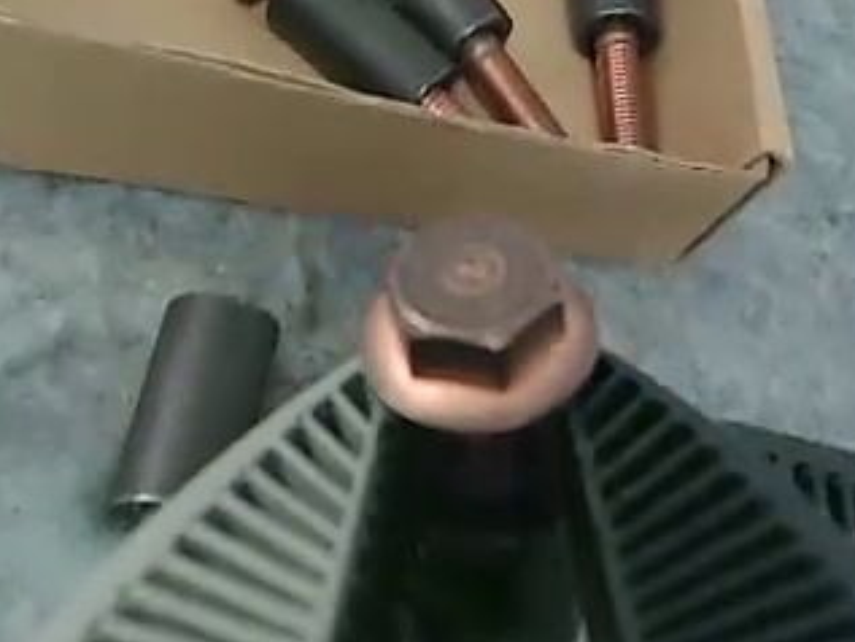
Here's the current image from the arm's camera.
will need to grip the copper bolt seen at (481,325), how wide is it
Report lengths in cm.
Roughly 2.0 cm
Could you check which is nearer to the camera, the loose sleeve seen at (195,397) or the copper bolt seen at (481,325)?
The copper bolt
